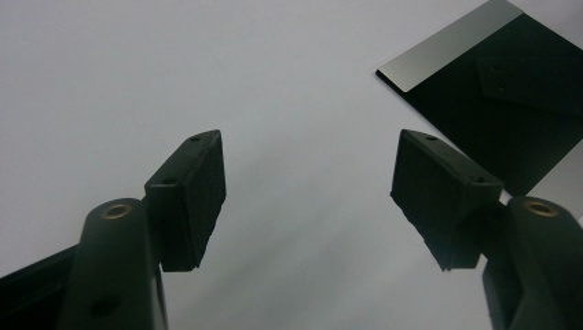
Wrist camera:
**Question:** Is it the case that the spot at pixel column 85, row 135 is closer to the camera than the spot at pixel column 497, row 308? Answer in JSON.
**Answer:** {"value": false}

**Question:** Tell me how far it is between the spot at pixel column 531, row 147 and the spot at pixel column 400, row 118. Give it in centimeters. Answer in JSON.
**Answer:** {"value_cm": 9.1}

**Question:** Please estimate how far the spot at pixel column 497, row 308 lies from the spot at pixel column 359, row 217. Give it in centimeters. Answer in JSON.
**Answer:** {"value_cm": 11.3}

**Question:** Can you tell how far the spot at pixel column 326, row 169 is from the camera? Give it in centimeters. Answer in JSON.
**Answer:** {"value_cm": 19.4}

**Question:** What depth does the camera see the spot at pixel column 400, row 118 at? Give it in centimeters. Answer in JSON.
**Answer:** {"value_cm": 21.6}

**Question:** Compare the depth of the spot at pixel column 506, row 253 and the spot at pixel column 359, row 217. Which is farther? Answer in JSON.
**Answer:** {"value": "spot at pixel column 359, row 217"}

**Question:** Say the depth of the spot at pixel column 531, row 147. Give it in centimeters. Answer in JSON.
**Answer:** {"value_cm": 20.5}

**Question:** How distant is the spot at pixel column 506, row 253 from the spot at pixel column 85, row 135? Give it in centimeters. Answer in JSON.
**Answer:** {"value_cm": 23.0}

